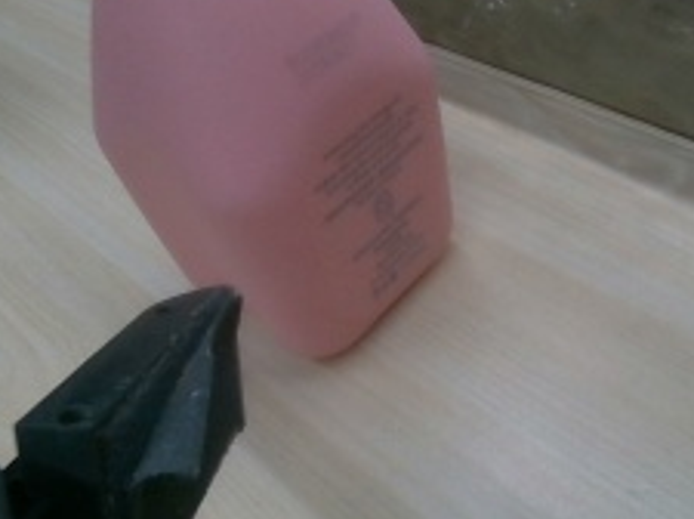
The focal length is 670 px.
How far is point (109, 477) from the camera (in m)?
0.064
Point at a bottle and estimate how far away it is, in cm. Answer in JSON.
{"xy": [269, 131], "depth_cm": 13.4}
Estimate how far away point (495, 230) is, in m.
0.216
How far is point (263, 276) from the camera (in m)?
0.157
